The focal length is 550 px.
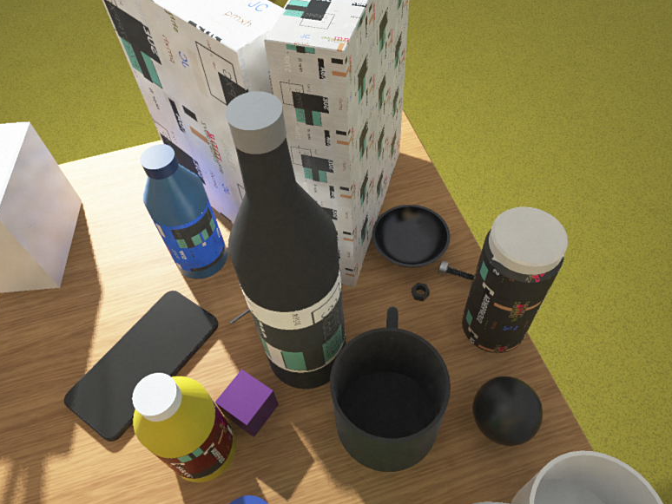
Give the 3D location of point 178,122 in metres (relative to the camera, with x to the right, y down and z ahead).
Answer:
(-0.155, -0.127, 0.544)

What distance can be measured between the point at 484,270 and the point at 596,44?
2.151 meters

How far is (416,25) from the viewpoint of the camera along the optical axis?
232.8 centimetres

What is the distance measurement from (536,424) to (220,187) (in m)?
0.374

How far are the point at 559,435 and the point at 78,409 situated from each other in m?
0.431

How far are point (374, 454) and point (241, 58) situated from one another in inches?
12.24

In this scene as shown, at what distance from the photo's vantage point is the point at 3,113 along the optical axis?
2.140 meters

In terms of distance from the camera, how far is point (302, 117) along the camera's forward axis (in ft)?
1.303

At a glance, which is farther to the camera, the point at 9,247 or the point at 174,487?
the point at 9,247

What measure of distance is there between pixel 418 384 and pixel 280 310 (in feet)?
0.602

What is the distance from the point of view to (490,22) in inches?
91.01

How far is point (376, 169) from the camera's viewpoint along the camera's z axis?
0.544 m

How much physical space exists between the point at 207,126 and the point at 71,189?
23.8 cm

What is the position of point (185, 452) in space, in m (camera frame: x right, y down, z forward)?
(-0.110, 0.146, 0.402)

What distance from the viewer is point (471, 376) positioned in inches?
20.22

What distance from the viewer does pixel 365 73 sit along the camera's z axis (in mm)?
407

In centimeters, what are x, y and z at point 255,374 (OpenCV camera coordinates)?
(-7.6, 11.6, 52.5)

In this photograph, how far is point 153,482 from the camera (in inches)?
18.65

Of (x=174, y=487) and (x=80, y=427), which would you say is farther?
(x=80, y=427)

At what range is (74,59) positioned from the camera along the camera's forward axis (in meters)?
2.314

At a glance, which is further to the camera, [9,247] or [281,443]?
[9,247]
